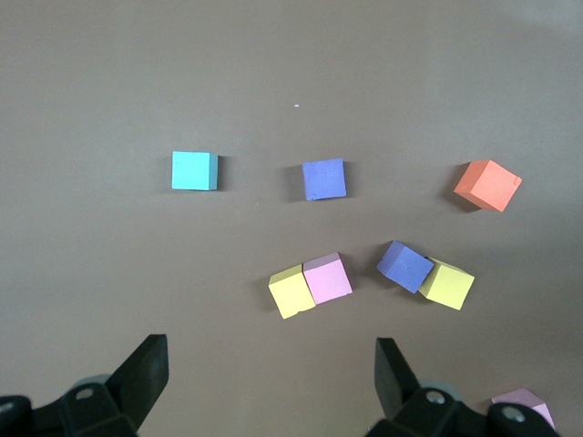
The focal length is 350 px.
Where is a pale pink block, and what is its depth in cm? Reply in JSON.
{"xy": [521, 396], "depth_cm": 63.3}
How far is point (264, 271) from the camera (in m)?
0.633
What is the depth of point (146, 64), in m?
0.595
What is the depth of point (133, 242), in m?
0.630
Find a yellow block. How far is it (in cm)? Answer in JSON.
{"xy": [288, 286], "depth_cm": 57.4}
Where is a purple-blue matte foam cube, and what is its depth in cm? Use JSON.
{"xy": [402, 264], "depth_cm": 56.8}
